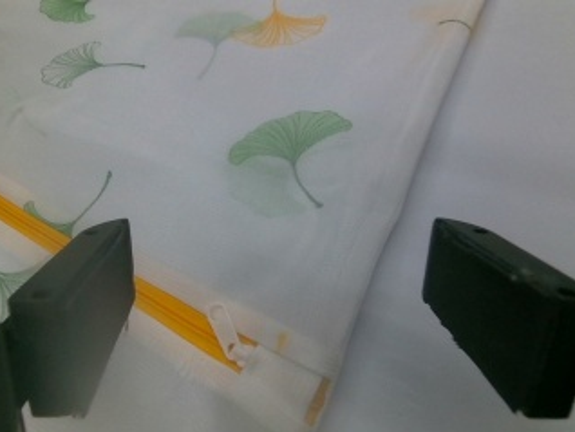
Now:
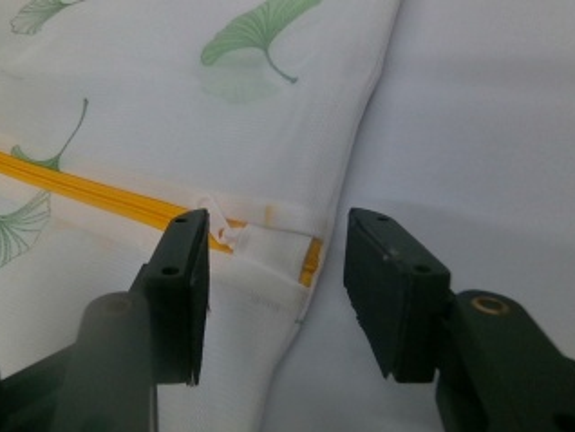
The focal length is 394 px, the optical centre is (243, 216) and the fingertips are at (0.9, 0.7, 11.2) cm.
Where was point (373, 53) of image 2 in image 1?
[395, 195]
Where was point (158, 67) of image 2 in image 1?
[184, 154]
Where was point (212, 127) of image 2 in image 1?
[230, 230]
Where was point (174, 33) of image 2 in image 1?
[204, 123]
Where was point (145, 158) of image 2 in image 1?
[159, 249]
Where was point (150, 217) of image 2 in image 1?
[160, 312]
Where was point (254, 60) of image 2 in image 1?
[281, 171]
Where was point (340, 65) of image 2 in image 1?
[362, 198]
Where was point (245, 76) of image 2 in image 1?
[270, 186]
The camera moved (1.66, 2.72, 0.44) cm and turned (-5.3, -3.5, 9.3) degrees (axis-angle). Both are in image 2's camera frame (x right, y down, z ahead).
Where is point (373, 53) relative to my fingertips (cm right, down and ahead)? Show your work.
In image 1: (395, 195)
Lens distortion: small
With the camera's turn undone = (395, 195) rotated by (5.3, 3.5, -9.3) degrees = (417, 130)
Shift in y = 130 - 53 = 77 px
Pixels from centre = 130 - 216 = -86 px
Depth = (focal length × move down - pixels from centre × move ahead) / shift = (394 × 2.72 - (-86) × 0.44) / 77 = (1071.68 - (-37.84)) / 77 = 1109.52 / 77 = 14.4 cm
Right of the camera = (x - centre x) × depth / focal length = (373 - 243) × 14.4 / 394 = 4.8 cm
Down from the camera = (y - centre y) × depth / focal length = (53 - 216) × 14.4 / 394 = -6.0 cm
Offset = (right, down, depth) - fingertips = (4.8, -6.0, 14.4) - (0.9, 0.7, 11.2) = (3.9, -6.7, 3.2) cm
Between the fingers? no
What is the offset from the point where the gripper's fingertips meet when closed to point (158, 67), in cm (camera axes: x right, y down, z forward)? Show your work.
In image 1: (184, 154)
Lens distortion: small
With the camera's turn undone = (184, 154) rotated by (5.3, 3.5, -9.3) degrees = (195, 125)
Shift in y = 125 - 67 = 58 px
Pixels from centre = 125 - 216 = -91 px
Depth = (focal length × move down - pixels from centre × move ahead) / shift = (394 × 2.72 - (-91) × 0.44) / 58 = (1071.68 - (-40.04)) / 58 = 1111.72 / 58 = 19.2 cm
Right of the camera = (x - centre x) × depth / focal length = (158 - 243) × 19.2 / 394 = -4.1 cm
Down from the camera = (y - centre y) × depth / focal length = (67 - 216) × 19.2 / 394 = -7.3 cm
Offset = (right, down, depth) - fingertips = (-4.1, -7.3, 19.2) - (0.9, 0.7, 11.2) = (-5.0, -8.0, 8.0) cm
Between the fingers? no
